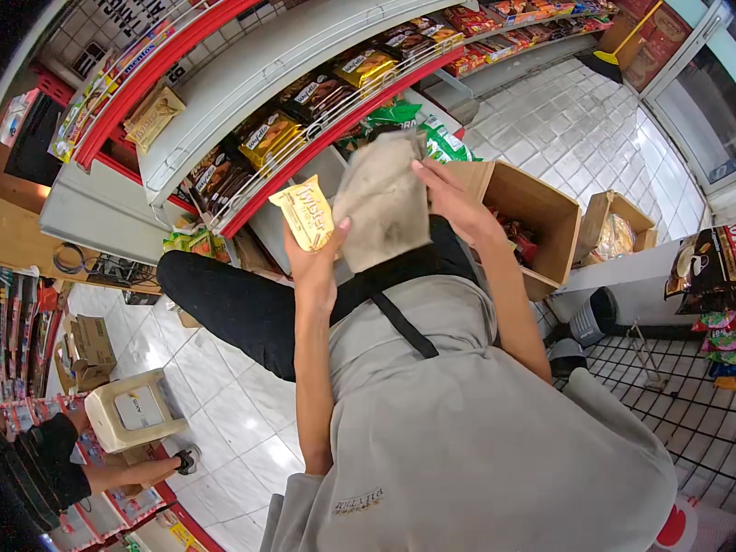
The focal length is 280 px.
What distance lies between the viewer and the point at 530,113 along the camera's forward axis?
1243mm

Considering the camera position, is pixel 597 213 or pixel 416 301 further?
pixel 597 213

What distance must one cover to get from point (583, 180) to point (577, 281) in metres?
0.746

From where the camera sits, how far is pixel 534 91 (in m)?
1.245

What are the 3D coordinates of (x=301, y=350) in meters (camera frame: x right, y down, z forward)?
(-0.100, 0.110, 0.406)

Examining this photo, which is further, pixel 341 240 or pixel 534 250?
pixel 534 250

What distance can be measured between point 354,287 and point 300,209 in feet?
0.722

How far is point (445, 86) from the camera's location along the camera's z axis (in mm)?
1175

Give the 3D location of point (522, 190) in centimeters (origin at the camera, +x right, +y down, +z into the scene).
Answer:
(48.0, -26.8, 76.1)

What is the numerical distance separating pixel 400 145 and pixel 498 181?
22.58 inches

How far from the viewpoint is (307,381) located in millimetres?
414

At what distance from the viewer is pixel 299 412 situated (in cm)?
42.5

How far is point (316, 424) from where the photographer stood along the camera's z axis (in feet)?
1.349

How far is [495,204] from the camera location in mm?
888

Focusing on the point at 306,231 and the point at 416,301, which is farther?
the point at 416,301

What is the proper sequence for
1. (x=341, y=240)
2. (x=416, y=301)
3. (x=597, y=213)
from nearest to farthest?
1. (x=341, y=240)
2. (x=416, y=301)
3. (x=597, y=213)

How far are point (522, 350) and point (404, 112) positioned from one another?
0.745 metres

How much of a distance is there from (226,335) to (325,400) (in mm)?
247

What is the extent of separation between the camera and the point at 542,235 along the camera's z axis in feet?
2.642

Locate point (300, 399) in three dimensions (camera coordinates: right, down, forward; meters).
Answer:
(-0.111, 0.199, 0.419)

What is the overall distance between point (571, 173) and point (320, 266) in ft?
4.858

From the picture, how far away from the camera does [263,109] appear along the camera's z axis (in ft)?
1.942

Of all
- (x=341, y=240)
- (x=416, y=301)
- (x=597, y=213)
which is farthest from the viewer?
(x=597, y=213)
